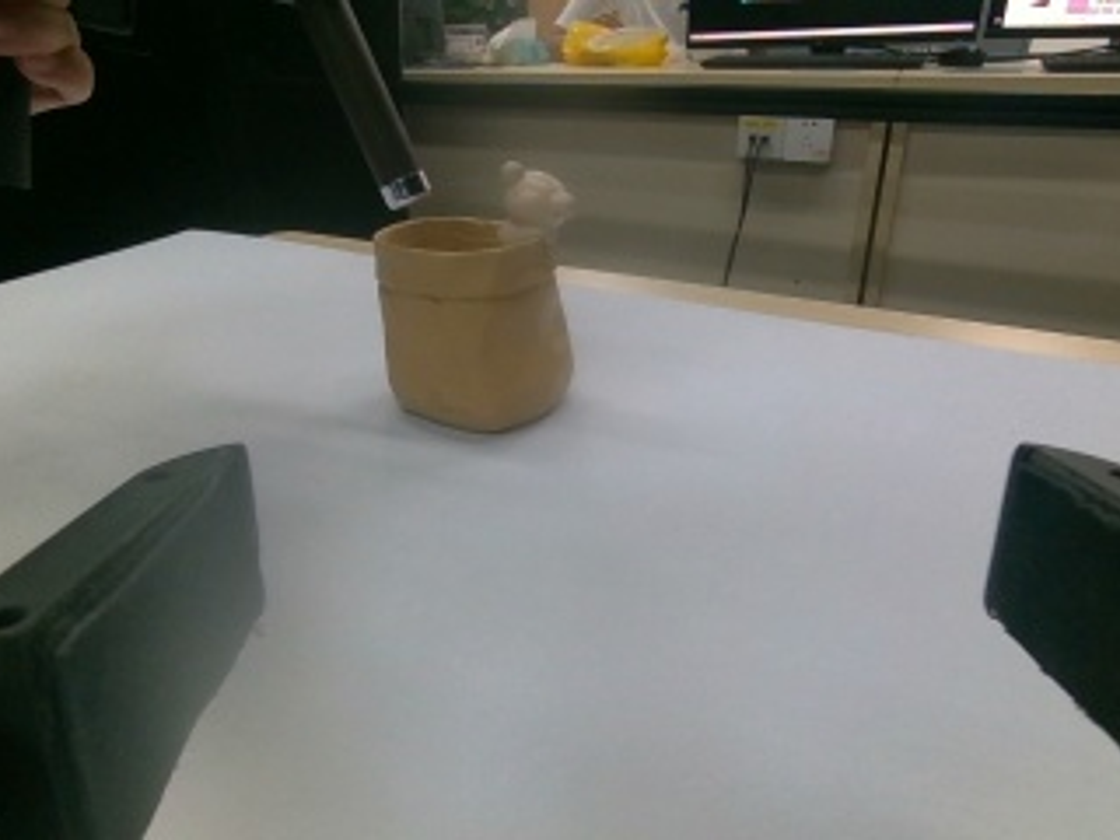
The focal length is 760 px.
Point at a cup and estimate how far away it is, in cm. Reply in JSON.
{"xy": [477, 348], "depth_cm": 30.9}
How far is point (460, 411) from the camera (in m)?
0.32
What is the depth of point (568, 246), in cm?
169.9
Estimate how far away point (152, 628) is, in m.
0.07
